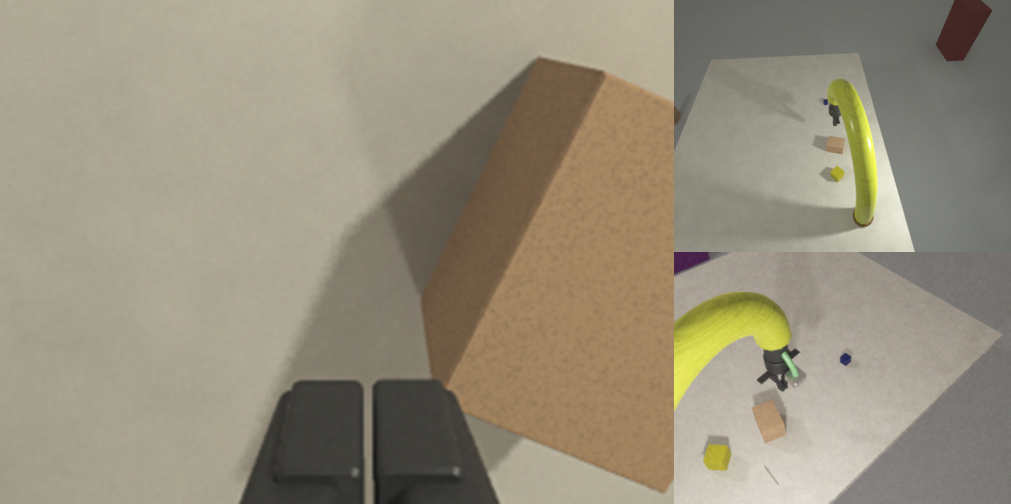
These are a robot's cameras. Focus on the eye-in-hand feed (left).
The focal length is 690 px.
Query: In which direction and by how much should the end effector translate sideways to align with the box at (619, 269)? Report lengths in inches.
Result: About 2.2 in right, I think.
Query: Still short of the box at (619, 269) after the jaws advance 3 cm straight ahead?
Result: yes
